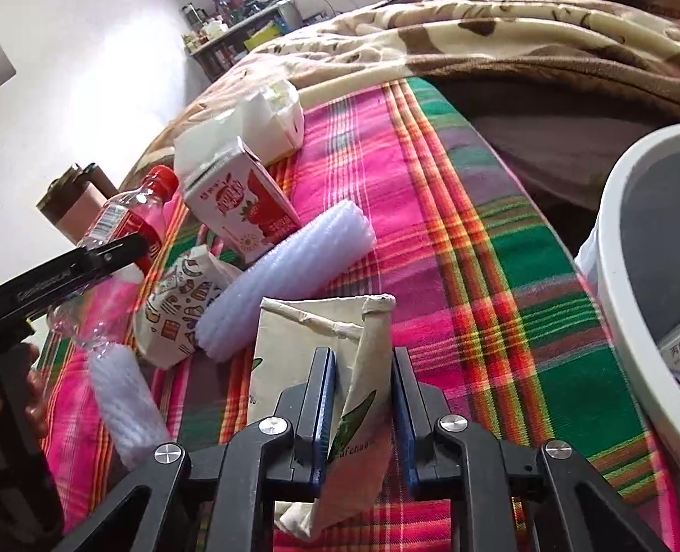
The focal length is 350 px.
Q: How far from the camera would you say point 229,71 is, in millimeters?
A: 1148 millimeters
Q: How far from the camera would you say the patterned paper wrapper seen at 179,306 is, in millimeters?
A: 196 millimeters
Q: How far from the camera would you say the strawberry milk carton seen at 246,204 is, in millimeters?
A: 217 millimeters
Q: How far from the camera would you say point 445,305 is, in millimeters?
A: 158 millimeters
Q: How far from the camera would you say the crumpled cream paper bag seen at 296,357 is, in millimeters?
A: 126 millimeters
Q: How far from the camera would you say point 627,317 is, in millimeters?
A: 102 millimeters
